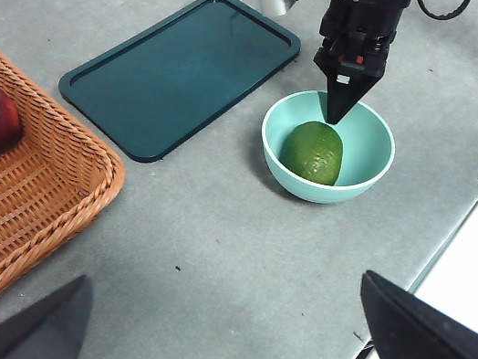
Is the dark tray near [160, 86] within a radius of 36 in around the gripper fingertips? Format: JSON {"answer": true}
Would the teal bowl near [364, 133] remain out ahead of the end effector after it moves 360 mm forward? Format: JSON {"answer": false}
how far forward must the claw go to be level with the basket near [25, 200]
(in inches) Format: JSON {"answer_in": 9.9}
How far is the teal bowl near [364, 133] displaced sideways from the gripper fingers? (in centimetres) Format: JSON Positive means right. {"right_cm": 13.0}
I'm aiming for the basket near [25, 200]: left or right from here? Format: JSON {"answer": "left"}
